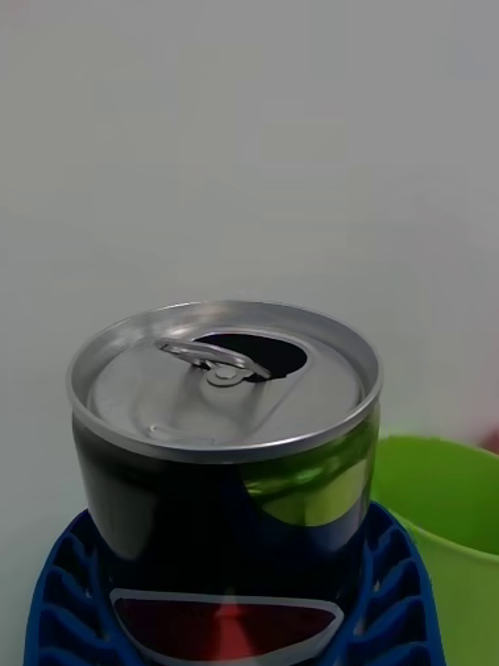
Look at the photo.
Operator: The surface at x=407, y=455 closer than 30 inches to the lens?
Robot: Yes.
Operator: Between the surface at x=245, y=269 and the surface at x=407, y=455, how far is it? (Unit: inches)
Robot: Approx. 9.1 inches.
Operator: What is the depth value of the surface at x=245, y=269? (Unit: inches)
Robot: Approx. 13.0 inches.
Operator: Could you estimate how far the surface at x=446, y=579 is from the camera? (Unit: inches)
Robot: Approx. 12.4 inches.
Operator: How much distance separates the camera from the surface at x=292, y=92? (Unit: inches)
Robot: Approx. 12.5 inches.
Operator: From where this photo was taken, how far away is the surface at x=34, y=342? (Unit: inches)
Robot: Approx. 11.0 inches.
